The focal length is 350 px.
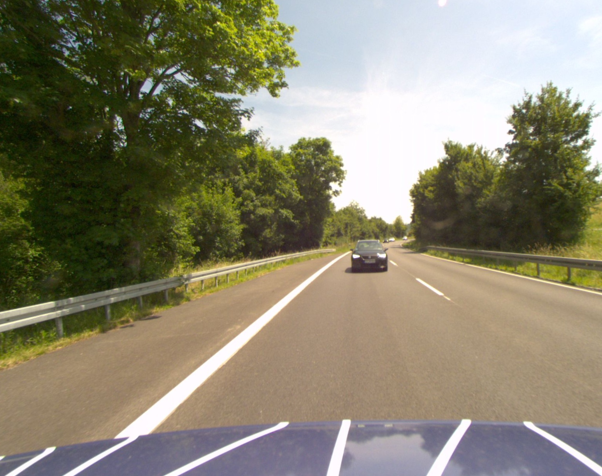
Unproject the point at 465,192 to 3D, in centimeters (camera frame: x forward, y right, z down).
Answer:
(3307, 1637, -445)

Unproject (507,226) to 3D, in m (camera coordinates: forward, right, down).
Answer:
(23.30, 14.68, -0.85)

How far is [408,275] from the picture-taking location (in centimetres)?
1572

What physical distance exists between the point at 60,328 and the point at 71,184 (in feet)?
17.0

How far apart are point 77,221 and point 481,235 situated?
1140 inches

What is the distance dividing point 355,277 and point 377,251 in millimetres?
4249

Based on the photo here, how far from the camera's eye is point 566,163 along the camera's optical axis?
60.0 ft

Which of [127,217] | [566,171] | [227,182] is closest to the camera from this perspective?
[127,217]

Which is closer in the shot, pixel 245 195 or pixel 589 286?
pixel 589 286

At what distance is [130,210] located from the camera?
37.1ft

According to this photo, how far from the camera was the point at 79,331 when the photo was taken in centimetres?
777

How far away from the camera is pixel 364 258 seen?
17570 mm

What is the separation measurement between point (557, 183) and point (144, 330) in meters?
20.2

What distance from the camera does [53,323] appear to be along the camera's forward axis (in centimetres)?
712

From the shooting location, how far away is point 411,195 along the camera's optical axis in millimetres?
65915

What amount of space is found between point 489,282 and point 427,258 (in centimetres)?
1710

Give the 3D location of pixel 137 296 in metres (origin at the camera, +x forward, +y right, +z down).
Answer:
(9.84, -4.12, 1.52)

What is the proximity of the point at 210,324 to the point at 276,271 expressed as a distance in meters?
14.7

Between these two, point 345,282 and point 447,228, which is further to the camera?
point 447,228

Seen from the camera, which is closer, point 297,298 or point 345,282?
point 297,298

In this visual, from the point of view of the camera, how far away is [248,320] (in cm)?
788

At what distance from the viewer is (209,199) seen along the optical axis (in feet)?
99.4

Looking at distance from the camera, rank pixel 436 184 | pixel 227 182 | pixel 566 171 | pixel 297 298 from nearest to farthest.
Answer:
pixel 297 298 → pixel 566 171 → pixel 227 182 → pixel 436 184
